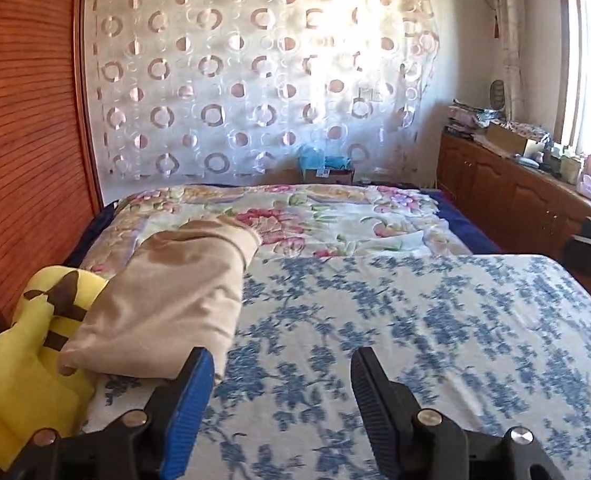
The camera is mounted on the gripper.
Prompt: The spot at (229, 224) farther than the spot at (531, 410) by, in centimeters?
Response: 19.6 cm.

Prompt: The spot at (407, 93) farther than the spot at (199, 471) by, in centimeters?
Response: 173.8 cm.

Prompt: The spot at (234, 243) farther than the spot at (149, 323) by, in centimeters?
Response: 10.5 cm.

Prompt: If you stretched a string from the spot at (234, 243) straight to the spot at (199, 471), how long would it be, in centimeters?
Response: 24.9 cm.

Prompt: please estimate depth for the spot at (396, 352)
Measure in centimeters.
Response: 28.8 cm.

